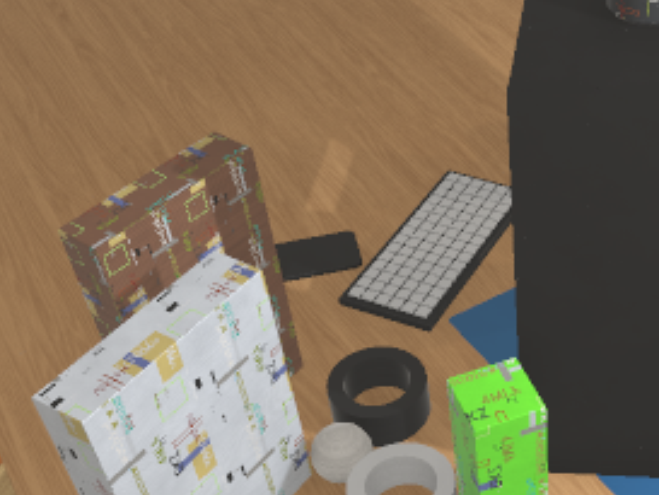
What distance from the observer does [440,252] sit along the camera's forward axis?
151.7 centimetres

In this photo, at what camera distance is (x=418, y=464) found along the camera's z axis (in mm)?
1217

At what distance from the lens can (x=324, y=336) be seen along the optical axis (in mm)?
1447

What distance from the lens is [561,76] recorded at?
0.942 m

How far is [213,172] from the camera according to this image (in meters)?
1.189

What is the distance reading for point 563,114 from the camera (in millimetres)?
933

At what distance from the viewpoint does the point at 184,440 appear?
3.551 feet

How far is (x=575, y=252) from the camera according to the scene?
3.347 ft
